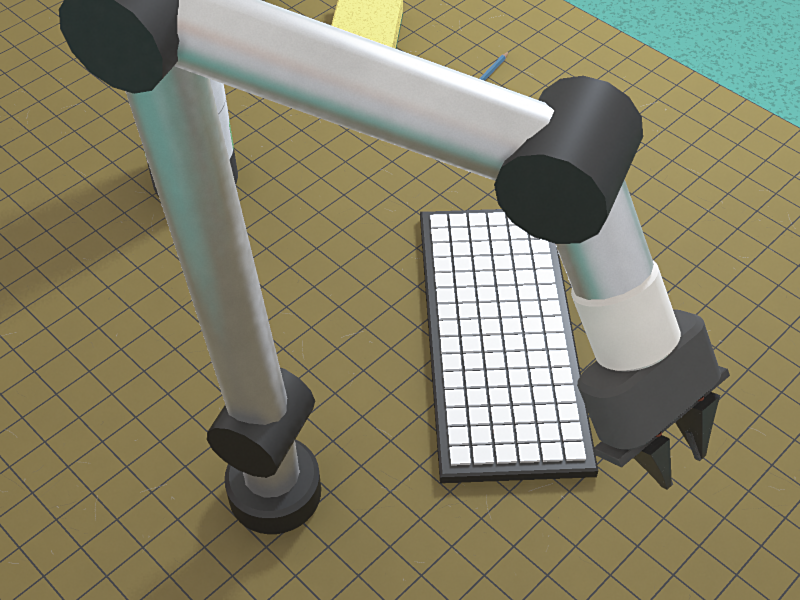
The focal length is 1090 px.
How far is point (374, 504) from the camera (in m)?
0.885
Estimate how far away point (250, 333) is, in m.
0.701
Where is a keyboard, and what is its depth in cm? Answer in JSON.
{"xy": [501, 353], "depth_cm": 96.0}
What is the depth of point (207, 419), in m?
0.937
